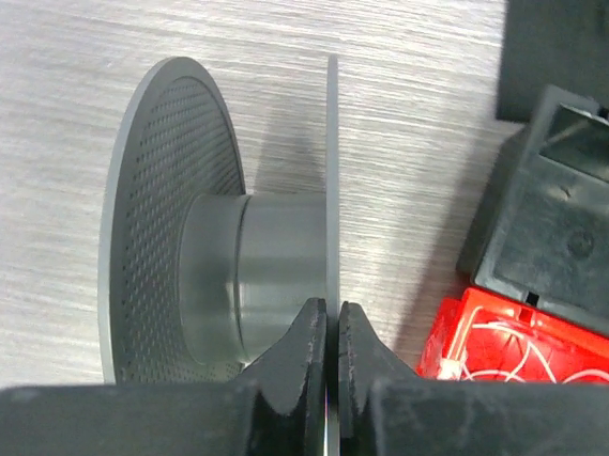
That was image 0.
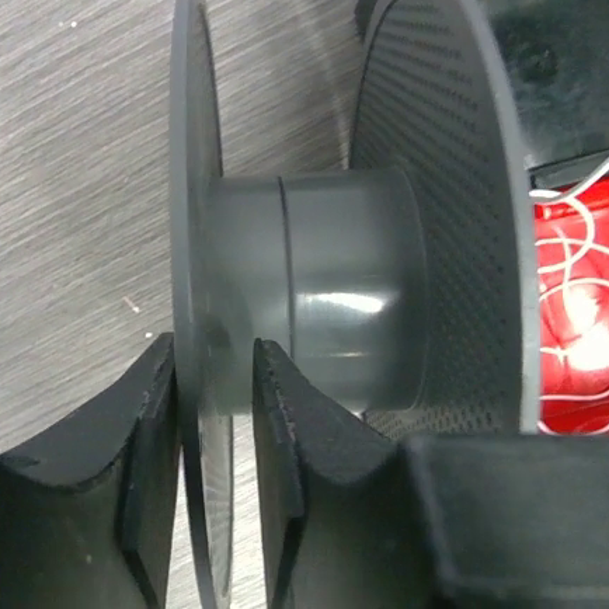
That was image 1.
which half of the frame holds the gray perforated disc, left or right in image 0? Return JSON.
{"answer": "left"}
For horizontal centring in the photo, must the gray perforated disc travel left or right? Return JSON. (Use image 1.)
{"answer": "left"}
